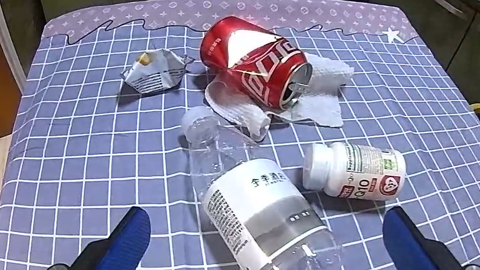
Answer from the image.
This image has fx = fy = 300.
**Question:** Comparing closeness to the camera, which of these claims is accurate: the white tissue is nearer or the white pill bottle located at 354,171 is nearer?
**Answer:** The white pill bottle is nearer.

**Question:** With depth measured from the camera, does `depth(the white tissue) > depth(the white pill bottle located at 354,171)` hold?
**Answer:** Yes.

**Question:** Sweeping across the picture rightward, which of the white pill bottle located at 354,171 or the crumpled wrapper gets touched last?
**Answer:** The white pill bottle.

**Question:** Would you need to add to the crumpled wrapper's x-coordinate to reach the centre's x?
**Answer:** Yes.

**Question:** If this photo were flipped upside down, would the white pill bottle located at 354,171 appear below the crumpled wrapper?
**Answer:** No.

